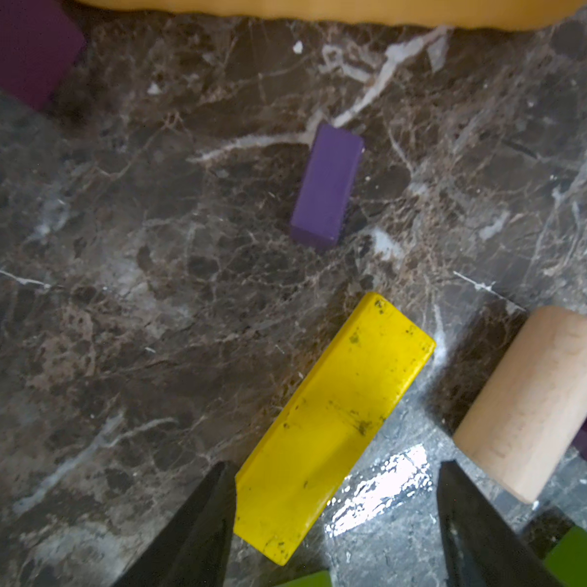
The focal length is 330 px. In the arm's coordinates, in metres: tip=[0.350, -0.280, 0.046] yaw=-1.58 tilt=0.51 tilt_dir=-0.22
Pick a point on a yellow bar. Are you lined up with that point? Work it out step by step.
Yellow bar: at (334, 426)
Going straight down, the gripper lands at: (330, 449)
Gap right in the picture ≈ 0.001 m
Gap up in the picture ≈ 0.007 m
Picture right, in the arm's axes = (cos(yaw), sin(yaw)) = (cos(-1.58), sin(-1.58)) = (-0.009, -1.000)
Picture up, in the arm's axes = (-sin(yaw), cos(yaw)) = (1.000, -0.009)
Move = gap right · picture right + gap up · picture up = 0.001 · (-0.009, -1.000) + 0.007 · (1.000, -0.009) = (0.007, -0.001) m
New position = tip + move = (0.350, -0.280) + (0.007, -0.001) = (0.357, -0.281) m
Length of the move = √(0.007² + (-0.001)²) = 0.007 m
Lined up (within 0.02 m)? 0.007 < 0.02, so yes
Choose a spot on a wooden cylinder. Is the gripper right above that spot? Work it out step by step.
Wooden cylinder: at (535, 402)
Going straight down, the gripper lands at: (330, 449)
Gap right in the picture ≈ 0.066 m
Gap up in the picture ≈ 0.017 m
Picture right, in the arm's axes = (cos(yaw), sin(yaw)) = (cos(-1.58), sin(-1.58)) = (-0.009, -1.000)
Picture up, in the arm's axes = (-sin(yaw), cos(yaw)) = (1.000, -0.009)
Move = gap right · picture right + gap up · picture up = 0.066 · (-0.009, -1.000) + 0.017 · (1.000, -0.009) = (0.016, -0.066) m
New position = tip + move = (0.350, -0.280) + (0.016, -0.066) = (0.366, -0.346) m
Length of the move = √(0.016² + (-0.066)²) = 0.068 m
Lined up (within 0.02 m)? 0.068 ≥ 0.02, so no
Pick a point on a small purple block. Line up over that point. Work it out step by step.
Small purple block: at (324, 186)
Going straight down, the gripper lands at: (330, 449)
Gap right in the picture ≈ -0.004 m
Gap up in the picture ≈ 0.079 m
Picture right, in the arm's axes = (cos(yaw), sin(yaw)) = (cos(-1.58), sin(-1.58)) = (-0.009, -1.000)
Picture up, in the arm's axes = (-sin(yaw), cos(yaw)) = (1.000, -0.009)
Move = gap right · picture right + gap up · picture up = -0.004 · (-0.009, -1.000) + 0.079 · (1.000, -0.009) = (0.079, 0.003) m
New position = tip + move = (0.350, -0.280) + (0.079, 0.003) = (0.429, -0.277) m
Length of the move = √(0.079² + 0.003²) = 0.079 m
Lined up before moving (within 0.02 m)? 0.079 ≥ 0.02, so no
